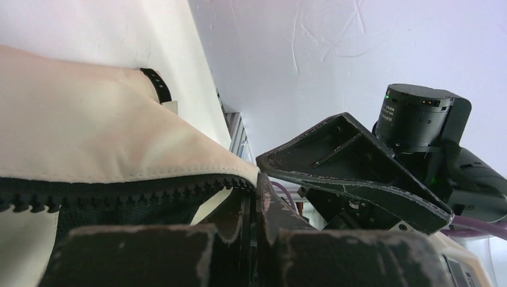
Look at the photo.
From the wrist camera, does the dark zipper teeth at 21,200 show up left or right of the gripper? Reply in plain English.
The side of the gripper that the dark zipper teeth at 21,200 is on is the left.
